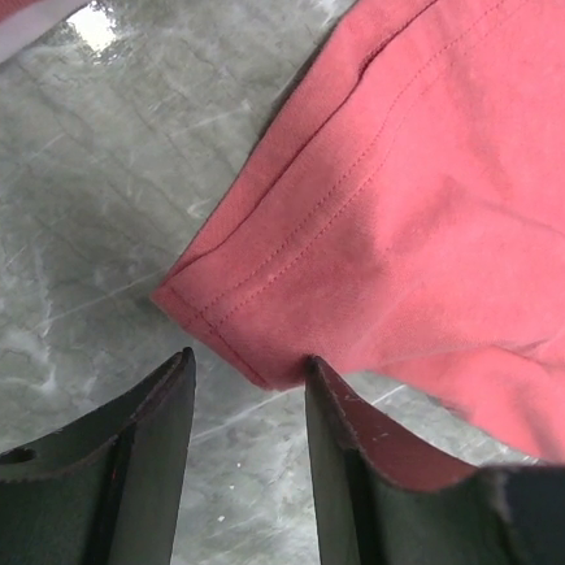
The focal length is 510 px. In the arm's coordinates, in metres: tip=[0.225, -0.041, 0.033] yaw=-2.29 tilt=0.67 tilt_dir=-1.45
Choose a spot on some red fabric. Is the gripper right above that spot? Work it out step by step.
Red fabric: pixel (455, 220)
Spot straight below the gripper: (221, 335)
Offset right in the image ≈ 0.092 m
Offset up in the image ≈ 0.030 m
Image right, in the arm's axes = (cos(yaw), sin(yaw)) = (cos(-2.29), sin(-2.29)) = (-0.659, -0.752)
Image up, in the arm's axes = (-sin(yaw), cos(yaw)) = (0.752, -0.659)
Move = offset right × image right + offset up × image up = 0.092 × (-0.659, -0.752) + 0.030 × (0.752, -0.659) = (-0.038, -0.089) m
Goal = tip + move = (0.225, -0.041) + (-0.038, -0.089) = (0.187, -0.130) m
Distance to move = √((-0.038)² + (-0.089)²) = 0.097 m
Lined up (within 0.02 m)? 0.097 ≥ 0.02, so no
